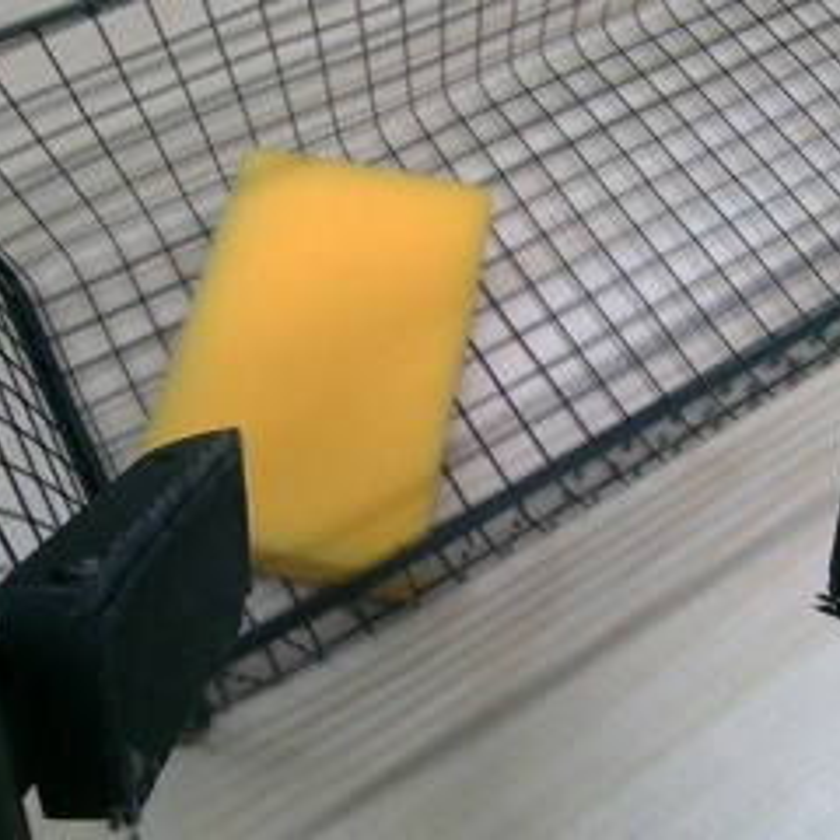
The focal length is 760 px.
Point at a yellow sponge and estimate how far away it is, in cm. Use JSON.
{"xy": [330, 320], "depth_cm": 18.9}
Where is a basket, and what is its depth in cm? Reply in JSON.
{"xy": [768, 166], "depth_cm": 25.0}
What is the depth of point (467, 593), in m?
0.200
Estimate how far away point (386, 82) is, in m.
0.258
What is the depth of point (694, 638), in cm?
19.8
